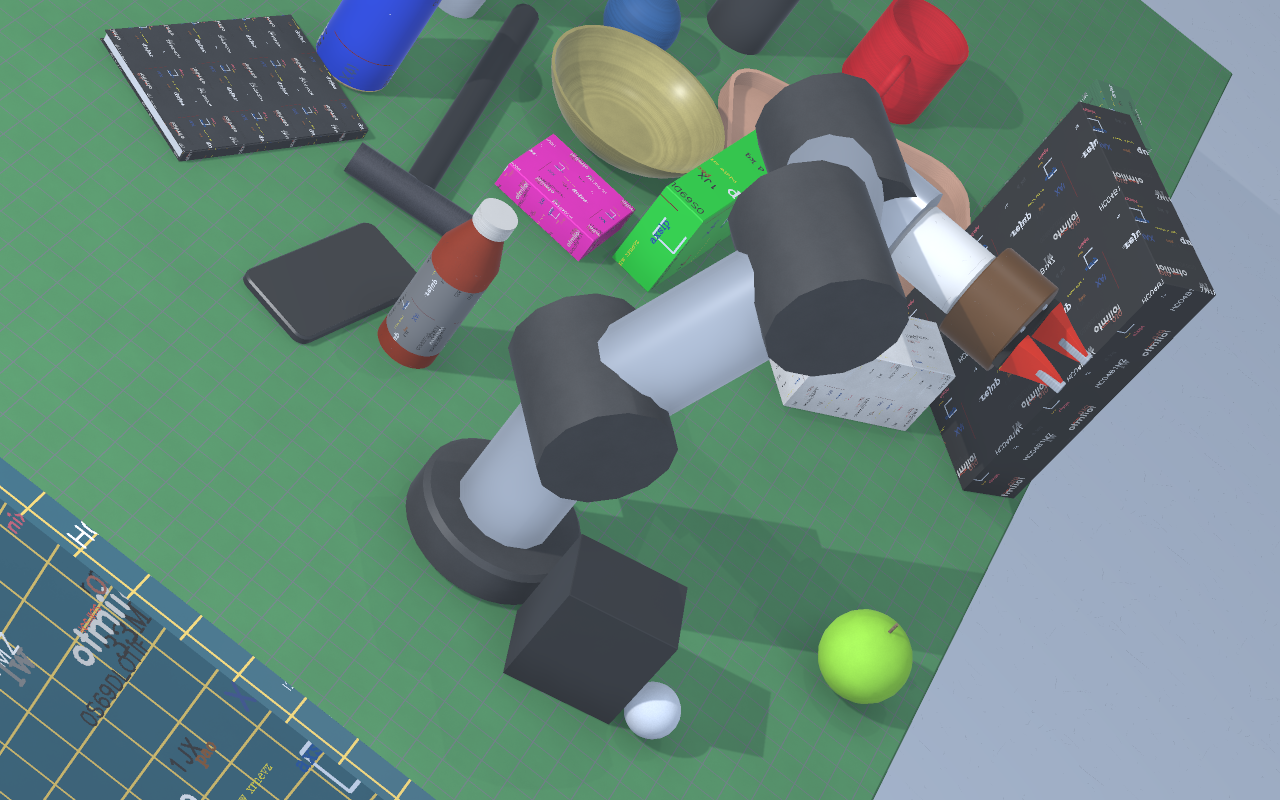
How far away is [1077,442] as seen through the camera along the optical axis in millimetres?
3927

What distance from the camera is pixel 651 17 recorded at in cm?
237.5

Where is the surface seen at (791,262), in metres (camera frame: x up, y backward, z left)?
(0.088, -1.735, -0.097)

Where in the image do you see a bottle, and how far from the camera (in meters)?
[447,286], 1.957 meters

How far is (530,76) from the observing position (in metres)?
2.327

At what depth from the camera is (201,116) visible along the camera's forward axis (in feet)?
6.742

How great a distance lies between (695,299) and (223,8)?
0.589 m

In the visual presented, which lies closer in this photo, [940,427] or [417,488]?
[417,488]

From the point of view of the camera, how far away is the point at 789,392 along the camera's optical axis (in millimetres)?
2213

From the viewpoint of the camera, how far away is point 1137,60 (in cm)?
292.5

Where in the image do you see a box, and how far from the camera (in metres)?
[1107,293], 2.156 metres

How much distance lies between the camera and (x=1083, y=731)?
11.534 ft

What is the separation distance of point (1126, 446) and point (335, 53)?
208.3 cm

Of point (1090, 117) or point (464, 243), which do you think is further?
point (1090, 117)

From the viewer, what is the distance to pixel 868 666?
1987 millimetres

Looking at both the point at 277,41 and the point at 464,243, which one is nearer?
the point at 464,243

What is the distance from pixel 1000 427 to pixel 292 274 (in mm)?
615

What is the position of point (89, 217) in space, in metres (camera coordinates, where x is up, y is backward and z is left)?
(0.130, -1.939, 0.393)

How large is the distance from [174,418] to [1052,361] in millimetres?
737
